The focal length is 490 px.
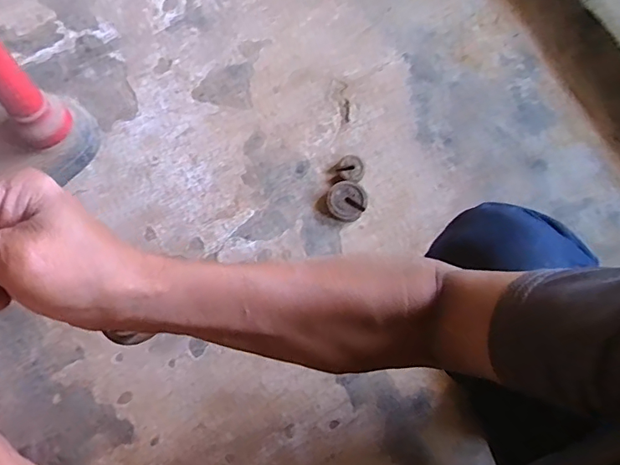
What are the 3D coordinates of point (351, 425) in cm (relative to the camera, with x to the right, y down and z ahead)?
(6.3, 28.9, 73.4)

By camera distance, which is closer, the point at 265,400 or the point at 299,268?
the point at 299,268

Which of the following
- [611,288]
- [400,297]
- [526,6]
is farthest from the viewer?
[526,6]

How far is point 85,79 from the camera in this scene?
90.9 centimetres

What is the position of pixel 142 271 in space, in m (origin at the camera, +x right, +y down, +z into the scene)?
(-0.096, 0.022, 0.280)

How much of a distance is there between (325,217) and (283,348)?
51.5 cm

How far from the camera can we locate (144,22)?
94.8 cm

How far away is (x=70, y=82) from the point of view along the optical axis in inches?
35.60

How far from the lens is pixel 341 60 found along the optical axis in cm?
92.6

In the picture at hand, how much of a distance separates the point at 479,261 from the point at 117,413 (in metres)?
0.597

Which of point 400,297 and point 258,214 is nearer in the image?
point 400,297

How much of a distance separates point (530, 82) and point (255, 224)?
56.7cm

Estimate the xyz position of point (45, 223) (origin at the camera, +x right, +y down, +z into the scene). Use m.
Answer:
(-0.133, -0.004, 0.246)

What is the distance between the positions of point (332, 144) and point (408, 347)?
0.577m

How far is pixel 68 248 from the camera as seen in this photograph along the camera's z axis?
24.8cm

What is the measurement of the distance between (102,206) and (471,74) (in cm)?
70.6

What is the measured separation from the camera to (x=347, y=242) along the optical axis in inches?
32.57

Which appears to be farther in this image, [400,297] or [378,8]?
[378,8]

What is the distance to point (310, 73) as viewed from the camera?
2.992 feet

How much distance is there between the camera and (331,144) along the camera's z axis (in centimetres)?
88.1

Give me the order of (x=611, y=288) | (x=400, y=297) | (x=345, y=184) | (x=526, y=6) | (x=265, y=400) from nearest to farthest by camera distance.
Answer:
(x=611, y=288) → (x=400, y=297) → (x=265, y=400) → (x=345, y=184) → (x=526, y=6)

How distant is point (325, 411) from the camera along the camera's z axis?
73.9 centimetres

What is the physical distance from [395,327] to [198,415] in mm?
499
